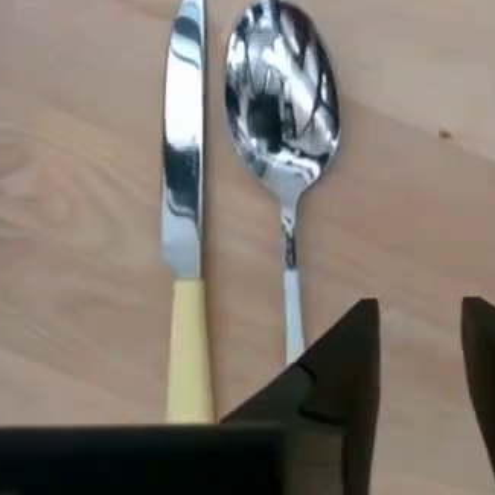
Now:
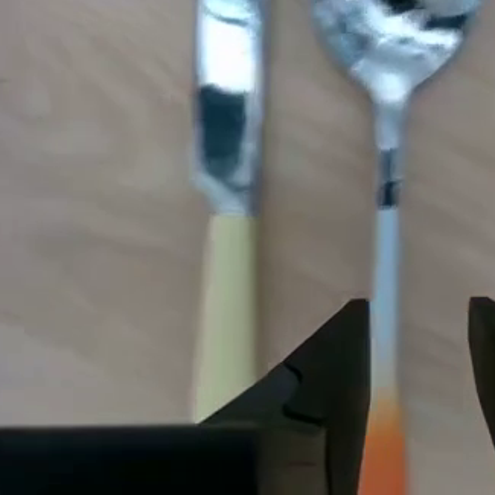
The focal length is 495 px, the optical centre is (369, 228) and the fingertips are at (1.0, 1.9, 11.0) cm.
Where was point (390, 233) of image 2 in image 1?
[294, 286]
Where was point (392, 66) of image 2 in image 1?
[284, 179]
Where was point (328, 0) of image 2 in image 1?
[241, 143]
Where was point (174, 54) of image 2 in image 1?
[148, 175]
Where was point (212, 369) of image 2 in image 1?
[177, 388]
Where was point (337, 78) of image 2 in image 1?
[252, 184]
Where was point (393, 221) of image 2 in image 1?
[296, 278]
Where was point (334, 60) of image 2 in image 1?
[249, 173]
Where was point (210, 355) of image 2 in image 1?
[177, 377]
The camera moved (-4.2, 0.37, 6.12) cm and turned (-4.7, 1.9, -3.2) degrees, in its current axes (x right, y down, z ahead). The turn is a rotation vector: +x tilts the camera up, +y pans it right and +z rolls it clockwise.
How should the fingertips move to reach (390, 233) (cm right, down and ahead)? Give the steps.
In image 1: (294, 286)
Lens distortion: small
With the camera's turn undone = (294, 286) rotated by (4.7, -1.9, 3.2) degrees = (276, 241)
Parallax in x = 276 - 390 = -114 px
Pixels from centre = 276 - 369 = -93 px
Depth = (focal length × move right - pixels from centre × move ahead) / parallax = (495 × (-4.2) - (-93) × 6.12) / (-114) = (-2079 - (-569.16)) / (-114) = -1509.84 / (-114) = 13.2 cm
Right of the camera = (x - centre x) × depth / focal length = (390 - 369) × 13.2 / 495 = 0.6 cm
Down from the camera = (y - centre y) × depth / focal length = (233 - 228) × 13.2 / 495 = 0.1 cm
Offset = (right, down, depth) - fingertips = (0.6, 0.1, 13.2) - (1.0, 1.9, 11.0) = (-0.4, -1.8, 2.2) cm
Is that point where the fingertips would close? no
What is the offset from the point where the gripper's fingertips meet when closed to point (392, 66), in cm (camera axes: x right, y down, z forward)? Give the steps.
In image 1: (284, 179)
Lens distortion: small
With the camera's turn undone = (284, 179) rotated by (4.7, -1.9, 3.2) degrees = (270, 132)
Parallax in x = 270 - 392 = -122 px
Pixels from centre = 270 - 369 = -99 px
Depth = (focal length × move right - pixels from centre × move ahead) / parallax = (495 × (-4.2) - (-99) × 6.12) / (-122) = (-2079 - (-605.88)) / (-122) = -1473.12 / (-122) = 12.1 cm
Right of the camera = (x - centre x) × depth / focal length = (392 - 369) × 12.1 / 495 = 0.6 cm
Down from the camera = (y - centre y) × depth / focal length = (66 - 228) × 12.1 / 495 = -4.0 cm
Offset = (right, down, depth) - fingertips = (0.6, -4.0, 12.1) - (1.0, 1.9, 11.0) = (-0.4, -5.9, 1.1) cm
Is that point where the fingertips would close? no
